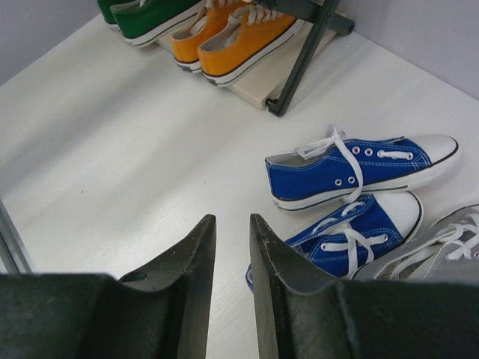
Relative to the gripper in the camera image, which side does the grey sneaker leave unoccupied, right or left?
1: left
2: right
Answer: 1
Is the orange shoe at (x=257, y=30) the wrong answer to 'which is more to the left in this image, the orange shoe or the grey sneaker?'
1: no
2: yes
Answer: 1
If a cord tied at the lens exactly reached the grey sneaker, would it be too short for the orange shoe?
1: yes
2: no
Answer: 1
